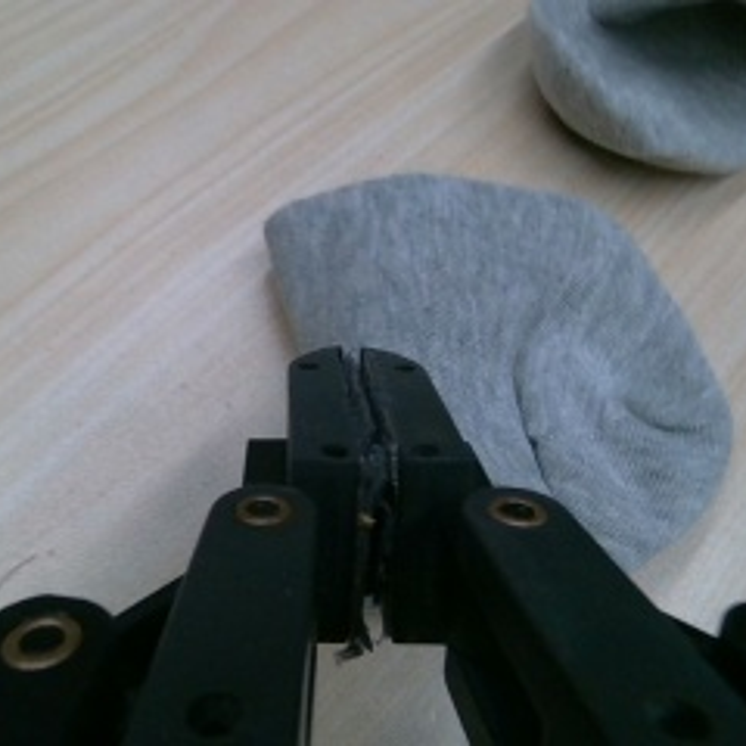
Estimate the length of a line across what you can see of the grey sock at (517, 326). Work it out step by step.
True span ≈ 8.6 cm
Edges: (325, 195), (723, 466)
Span in pixels = √((723 - 325)² + (466 - 195)²) = 482 px
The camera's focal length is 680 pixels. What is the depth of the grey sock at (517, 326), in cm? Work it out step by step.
Distance from the camera = focal length · true span / span in pixels = 680 · 8.6 / 482 = 12.1 cm
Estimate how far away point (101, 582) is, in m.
0.118
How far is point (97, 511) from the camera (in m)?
0.124
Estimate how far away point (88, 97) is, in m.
0.174
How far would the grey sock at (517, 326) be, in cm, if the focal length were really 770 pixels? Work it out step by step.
Distance from the camera = focal length · true span / span in pixels = 770 · 8.6 / 482 = 13.7 cm
